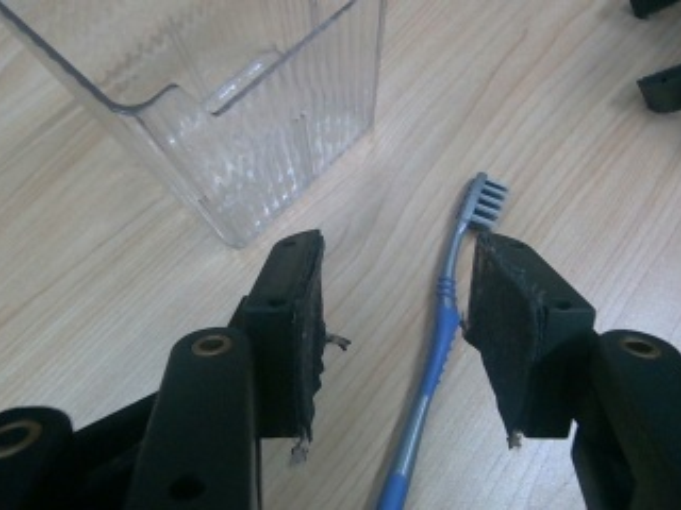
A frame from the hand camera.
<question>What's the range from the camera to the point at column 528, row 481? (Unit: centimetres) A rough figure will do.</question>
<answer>17 centimeters.</answer>
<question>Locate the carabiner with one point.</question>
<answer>Not found.</answer>
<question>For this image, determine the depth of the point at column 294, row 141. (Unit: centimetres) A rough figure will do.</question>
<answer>19 centimeters.</answer>
